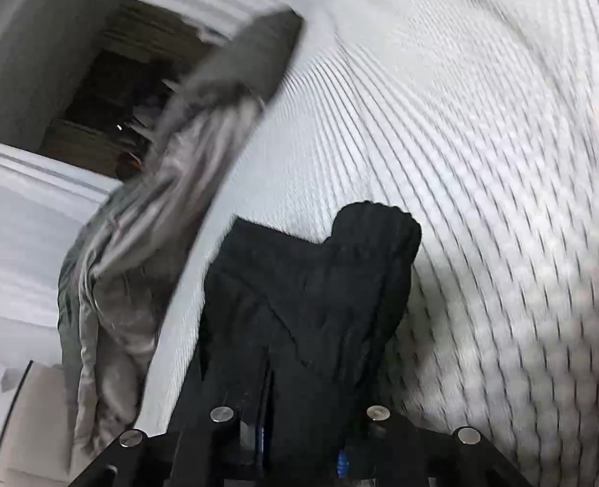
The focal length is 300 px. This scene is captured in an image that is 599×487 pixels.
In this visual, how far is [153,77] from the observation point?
2.86m

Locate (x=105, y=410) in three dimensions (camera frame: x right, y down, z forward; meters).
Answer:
(-0.623, 0.511, 0.697)

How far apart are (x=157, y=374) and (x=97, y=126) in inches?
131.37

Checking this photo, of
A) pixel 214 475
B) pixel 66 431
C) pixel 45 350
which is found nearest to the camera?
pixel 214 475

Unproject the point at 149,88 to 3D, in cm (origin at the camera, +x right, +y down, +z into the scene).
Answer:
(-171.7, -187.4, 287.3)

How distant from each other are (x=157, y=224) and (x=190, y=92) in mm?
330

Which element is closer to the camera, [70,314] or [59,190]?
[70,314]

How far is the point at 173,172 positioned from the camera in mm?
660

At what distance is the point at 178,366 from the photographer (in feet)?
1.67

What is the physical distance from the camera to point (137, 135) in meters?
2.93

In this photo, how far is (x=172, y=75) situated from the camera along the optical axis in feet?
9.62

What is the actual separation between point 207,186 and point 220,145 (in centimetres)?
10.0

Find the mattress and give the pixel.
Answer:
(502, 189)

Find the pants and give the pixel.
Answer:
(312, 288)

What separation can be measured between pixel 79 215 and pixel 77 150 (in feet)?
6.22

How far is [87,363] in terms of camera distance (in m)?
0.64

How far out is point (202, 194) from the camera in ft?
2.24

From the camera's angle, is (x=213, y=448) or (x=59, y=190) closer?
(x=213, y=448)

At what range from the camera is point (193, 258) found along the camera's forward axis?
0.68 m
